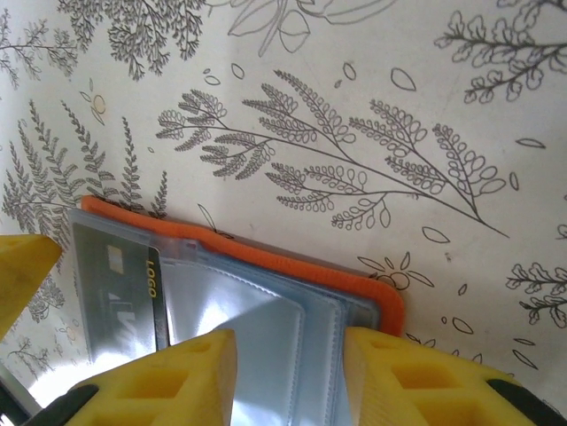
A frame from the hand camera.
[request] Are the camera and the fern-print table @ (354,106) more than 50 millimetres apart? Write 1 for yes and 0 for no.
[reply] 1
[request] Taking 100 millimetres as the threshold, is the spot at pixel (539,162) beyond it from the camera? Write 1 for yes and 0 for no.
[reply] 0
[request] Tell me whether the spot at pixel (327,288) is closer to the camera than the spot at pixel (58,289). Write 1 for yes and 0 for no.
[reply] 1
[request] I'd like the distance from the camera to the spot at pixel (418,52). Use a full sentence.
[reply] Seen from the camera, the spot at pixel (418,52) lies at a depth of 75 millimetres.
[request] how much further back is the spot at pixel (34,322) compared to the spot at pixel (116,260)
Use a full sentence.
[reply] Relative to the camera, the spot at pixel (34,322) is deeper than the spot at pixel (116,260) by 93 millimetres.
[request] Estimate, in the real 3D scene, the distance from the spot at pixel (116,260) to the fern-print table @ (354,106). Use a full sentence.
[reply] Going straight from the spot at pixel (116,260) to the fern-print table @ (354,106) covers 112 millimetres.
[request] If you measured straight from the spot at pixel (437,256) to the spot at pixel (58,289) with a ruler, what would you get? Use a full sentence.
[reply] Between the spot at pixel (437,256) and the spot at pixel (58,289), the distance is 209 millimetres.
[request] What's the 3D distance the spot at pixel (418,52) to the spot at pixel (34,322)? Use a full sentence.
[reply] The estimated distance from the spot at pixel (34,322) to the spot at pixel (418,52) is 277 millimetres.
